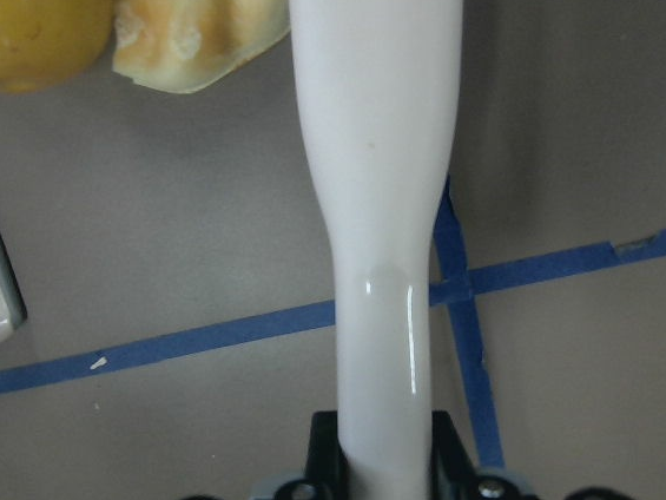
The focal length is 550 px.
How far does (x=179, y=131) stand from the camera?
187 millimetres

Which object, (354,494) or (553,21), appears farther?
(553,21)

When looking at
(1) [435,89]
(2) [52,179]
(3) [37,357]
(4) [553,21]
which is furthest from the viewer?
(3) [37,357]

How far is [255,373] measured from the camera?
212 millimetres

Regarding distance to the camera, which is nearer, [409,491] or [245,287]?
[409,491]

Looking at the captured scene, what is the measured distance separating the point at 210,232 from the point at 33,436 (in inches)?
4.73

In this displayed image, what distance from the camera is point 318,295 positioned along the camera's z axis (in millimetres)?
201

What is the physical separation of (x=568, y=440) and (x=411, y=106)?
0.156 meters

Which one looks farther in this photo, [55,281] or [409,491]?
[55,281]

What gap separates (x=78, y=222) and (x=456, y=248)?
0.137 meters

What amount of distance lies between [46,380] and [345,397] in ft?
0.477

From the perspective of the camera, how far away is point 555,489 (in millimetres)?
219

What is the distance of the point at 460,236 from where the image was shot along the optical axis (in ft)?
0.628

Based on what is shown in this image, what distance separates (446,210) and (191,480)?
153 millimetres

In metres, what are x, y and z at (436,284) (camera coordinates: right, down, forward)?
(0.037, 0.013, 0.197)

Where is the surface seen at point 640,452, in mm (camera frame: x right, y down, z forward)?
(120, 79, 212)

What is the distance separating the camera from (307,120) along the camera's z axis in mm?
133

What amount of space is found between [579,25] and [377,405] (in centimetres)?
13.2

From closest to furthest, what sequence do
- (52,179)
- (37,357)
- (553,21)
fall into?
1. (553,21)
2. (52,179)
3. (37,357)

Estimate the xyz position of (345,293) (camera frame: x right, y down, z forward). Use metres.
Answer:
(0.003, 0.011, 0.135)

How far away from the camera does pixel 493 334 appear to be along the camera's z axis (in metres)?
0.201

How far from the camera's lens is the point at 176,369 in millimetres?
214

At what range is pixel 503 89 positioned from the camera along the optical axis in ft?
0.579
